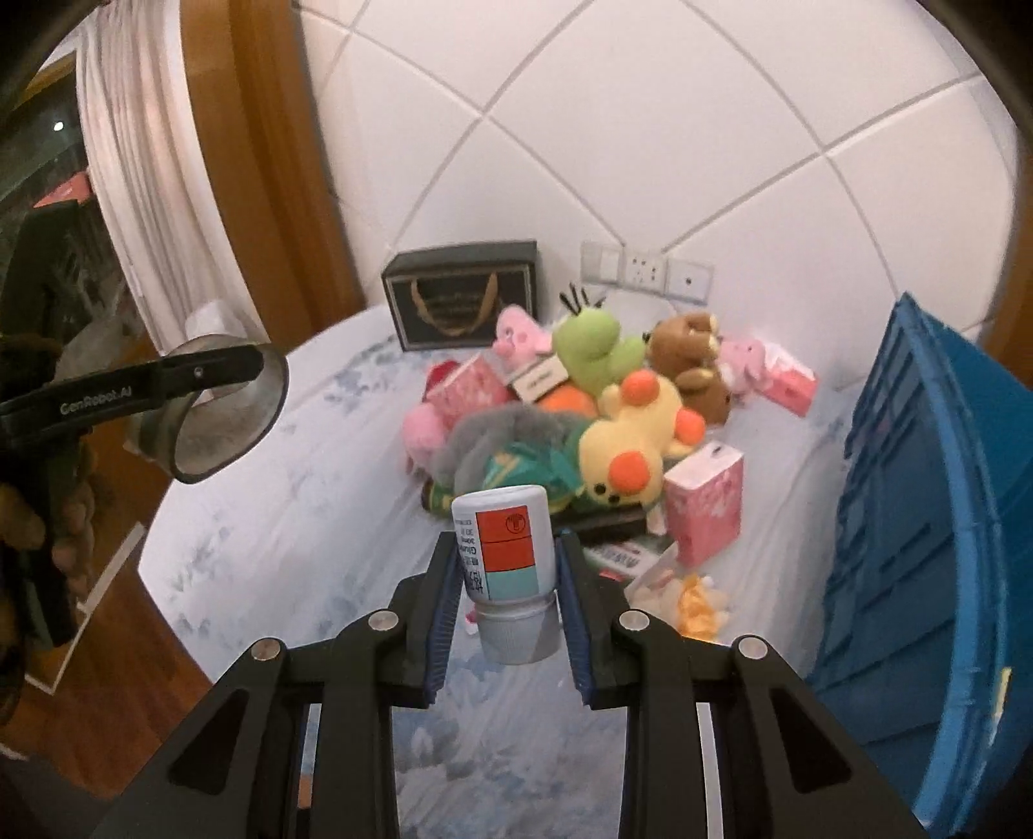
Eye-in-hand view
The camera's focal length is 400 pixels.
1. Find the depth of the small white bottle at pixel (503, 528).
103 mm.
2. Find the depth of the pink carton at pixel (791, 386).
469 mm.
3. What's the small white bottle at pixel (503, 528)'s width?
25 mm.
